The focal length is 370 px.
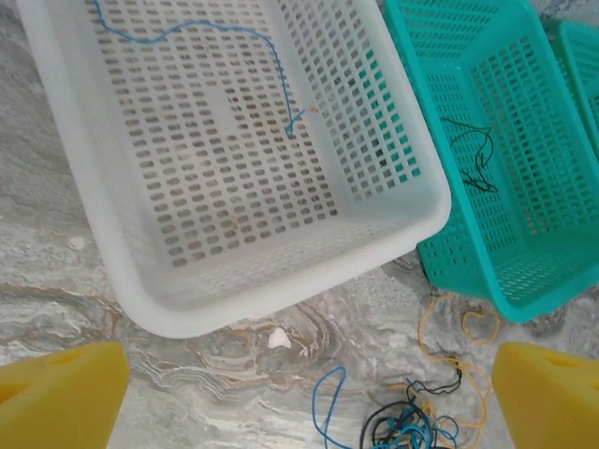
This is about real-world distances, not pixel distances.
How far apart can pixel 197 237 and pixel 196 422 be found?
0.144 meters

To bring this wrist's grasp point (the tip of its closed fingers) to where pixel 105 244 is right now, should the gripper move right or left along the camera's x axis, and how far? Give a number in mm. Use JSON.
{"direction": "left", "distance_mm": 103}

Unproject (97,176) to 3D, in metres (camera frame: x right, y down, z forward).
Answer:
(-0.110, -0.026, 0.194)

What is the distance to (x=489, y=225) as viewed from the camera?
0.482 meters

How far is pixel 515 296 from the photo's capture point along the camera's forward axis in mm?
348

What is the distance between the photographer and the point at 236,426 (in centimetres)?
29.2

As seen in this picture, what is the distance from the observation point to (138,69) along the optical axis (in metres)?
0.319

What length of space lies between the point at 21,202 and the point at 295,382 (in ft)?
0.843

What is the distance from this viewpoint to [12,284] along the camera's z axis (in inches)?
9.82

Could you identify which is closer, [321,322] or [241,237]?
[241,237]

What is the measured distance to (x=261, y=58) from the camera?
1.239 ft

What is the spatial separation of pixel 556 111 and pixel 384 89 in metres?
0.277

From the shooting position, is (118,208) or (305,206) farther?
(305,206)

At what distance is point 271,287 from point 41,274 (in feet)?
0.560

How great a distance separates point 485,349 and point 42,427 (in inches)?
18.22

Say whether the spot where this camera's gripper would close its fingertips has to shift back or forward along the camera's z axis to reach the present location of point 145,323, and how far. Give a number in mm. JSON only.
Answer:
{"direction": "forward", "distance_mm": 94}

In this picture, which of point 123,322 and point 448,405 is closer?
point 123,322

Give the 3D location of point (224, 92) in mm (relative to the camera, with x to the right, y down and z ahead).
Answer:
(-76, -127, 348)

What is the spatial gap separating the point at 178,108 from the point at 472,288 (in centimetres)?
31.8

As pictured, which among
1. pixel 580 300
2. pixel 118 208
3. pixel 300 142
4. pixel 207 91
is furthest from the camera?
pixel 580 300

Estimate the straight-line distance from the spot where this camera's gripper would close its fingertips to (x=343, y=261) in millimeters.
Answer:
157

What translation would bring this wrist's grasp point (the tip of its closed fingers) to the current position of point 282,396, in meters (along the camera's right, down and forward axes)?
(-0.020, 0.112, 0.221)

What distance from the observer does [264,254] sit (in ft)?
1.041

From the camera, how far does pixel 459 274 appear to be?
14.13 inches

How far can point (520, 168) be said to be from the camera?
0.496m

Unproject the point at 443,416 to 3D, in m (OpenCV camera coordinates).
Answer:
(0.144, 0.199, 0.377)

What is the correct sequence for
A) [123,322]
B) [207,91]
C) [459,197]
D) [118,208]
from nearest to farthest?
[118,208], [123,322], [459,197], [207,91]
